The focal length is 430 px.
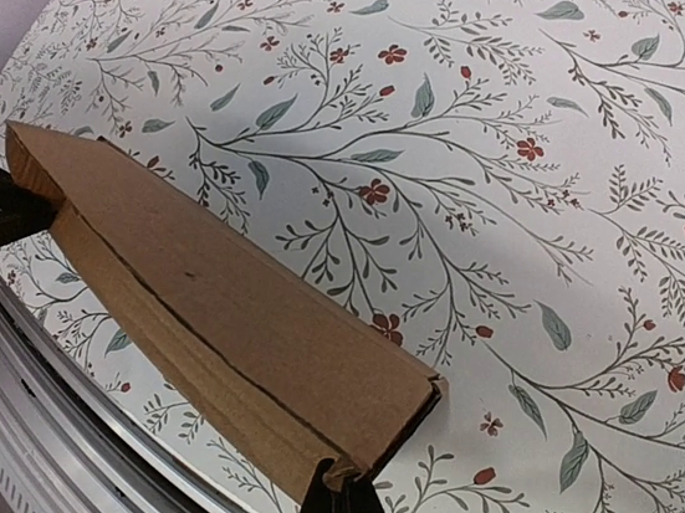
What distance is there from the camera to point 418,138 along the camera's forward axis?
0.745 feet

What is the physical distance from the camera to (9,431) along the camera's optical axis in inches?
10.19

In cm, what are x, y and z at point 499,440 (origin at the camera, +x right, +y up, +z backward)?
(7.4, -8.7, -17.8)

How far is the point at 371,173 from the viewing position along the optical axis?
23.0 centimetres

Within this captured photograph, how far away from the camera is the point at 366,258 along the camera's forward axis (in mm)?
218

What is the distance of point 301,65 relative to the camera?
26.3cm

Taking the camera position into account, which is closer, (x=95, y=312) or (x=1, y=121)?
(x=95, y=312)

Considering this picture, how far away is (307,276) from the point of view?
225mm

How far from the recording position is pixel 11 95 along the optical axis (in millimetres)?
392

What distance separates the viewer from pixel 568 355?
0.179 meters

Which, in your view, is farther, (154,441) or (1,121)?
(1,121)

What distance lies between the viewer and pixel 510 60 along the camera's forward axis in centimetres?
22.4

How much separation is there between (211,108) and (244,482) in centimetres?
24.1

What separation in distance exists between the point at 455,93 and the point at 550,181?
2.95 inches

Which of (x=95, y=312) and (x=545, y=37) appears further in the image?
(x=95, y=312)

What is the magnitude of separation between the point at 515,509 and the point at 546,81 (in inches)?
9.13

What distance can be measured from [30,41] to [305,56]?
0.462 metres

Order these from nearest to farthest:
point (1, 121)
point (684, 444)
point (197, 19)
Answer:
point (684, 444) < point (197, 19) < point (1, 121)

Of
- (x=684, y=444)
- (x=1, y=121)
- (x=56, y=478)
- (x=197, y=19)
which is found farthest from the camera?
(x=1, y=121)

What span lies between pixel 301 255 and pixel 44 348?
9.33 inches

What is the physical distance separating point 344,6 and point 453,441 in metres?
0.285

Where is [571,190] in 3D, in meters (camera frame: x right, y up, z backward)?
(0.119, 0.034, -0.197)

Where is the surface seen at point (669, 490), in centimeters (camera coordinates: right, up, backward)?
(16.4, -11.6, -14.5)
